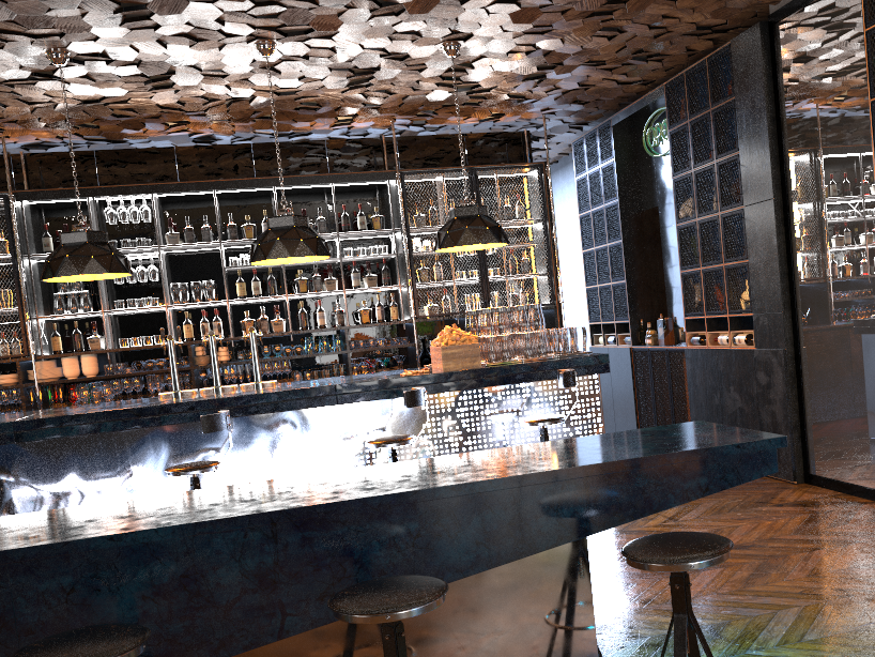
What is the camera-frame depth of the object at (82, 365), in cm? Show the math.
Edges: (62, 368), (98, 364)
Physical span parallel to the image plane: about 34.7 cm
Span in pixels = sqrt((98 - 62)^2 + (368 - 364)^2) = 36 px
Focal length: about 950 px
Distance from the camera = focal length * physical span / span in pixels = 950 * 34.7 / 36 = 915.7 cm
